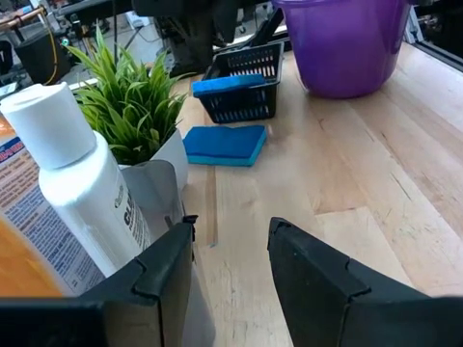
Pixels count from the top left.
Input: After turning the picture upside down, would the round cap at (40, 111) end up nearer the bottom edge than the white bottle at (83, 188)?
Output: yes
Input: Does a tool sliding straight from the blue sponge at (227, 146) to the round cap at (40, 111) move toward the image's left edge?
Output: yes
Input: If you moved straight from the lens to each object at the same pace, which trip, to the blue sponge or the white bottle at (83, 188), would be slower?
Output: the blue sponge
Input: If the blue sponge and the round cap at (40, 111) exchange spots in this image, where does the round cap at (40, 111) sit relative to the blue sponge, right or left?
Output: right
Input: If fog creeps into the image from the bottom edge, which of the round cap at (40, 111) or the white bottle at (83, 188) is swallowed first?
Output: the white bottle
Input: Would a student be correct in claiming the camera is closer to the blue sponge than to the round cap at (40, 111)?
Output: no
